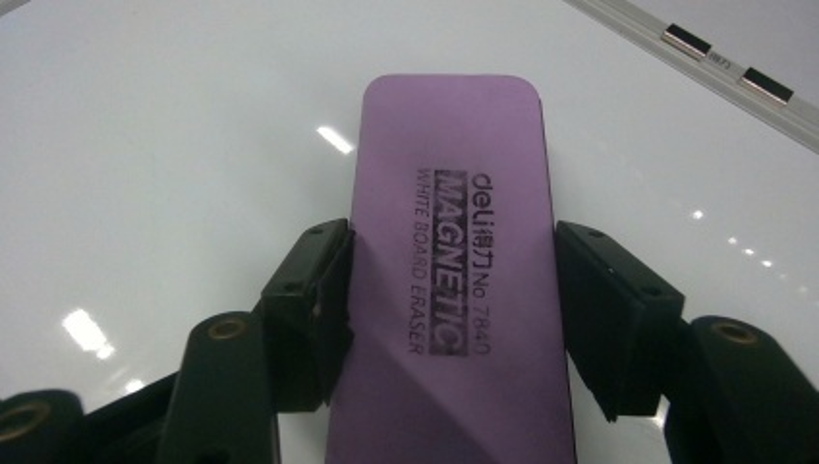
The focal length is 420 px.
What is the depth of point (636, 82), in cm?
16.0
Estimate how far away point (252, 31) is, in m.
0.16
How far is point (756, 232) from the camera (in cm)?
13.8
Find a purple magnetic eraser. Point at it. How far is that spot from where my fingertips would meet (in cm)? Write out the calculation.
Where the fingertips would meet: at (441, 256), depth: about 11.2 cm
Purple magnetic eraser: at (451, 395), depth: about 7.7 cm
Forward = object depth - fingertip depth = 7.7 - 11.2 = -3.5 cm
Right of the fingertips: about -0.1 cm
Down from the fingertips: about 2.4 cm
Total distance = sqrt(forward^2 + right^2 + down^2) = sqrt((-3.5)^2 + (-0.1)^2 + 2.4^2) = 4.2 cm
